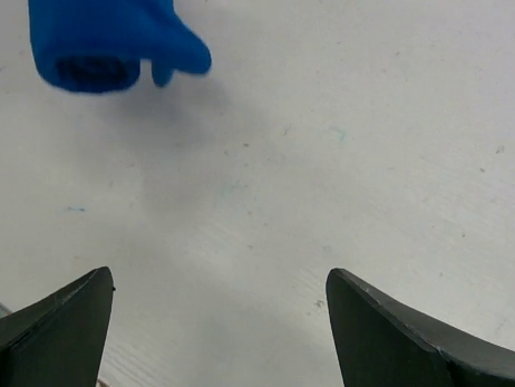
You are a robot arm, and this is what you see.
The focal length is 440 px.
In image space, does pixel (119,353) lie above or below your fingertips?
In the image, pixel (119,353) is below the fingertips.
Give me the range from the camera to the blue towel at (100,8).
About 21.6 centimetres.
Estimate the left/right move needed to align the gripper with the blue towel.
It's 6.0 centimetres left.
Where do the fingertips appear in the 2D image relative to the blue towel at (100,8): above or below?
The fingertips appear below the blue towel at (100,8) in the 2D image.
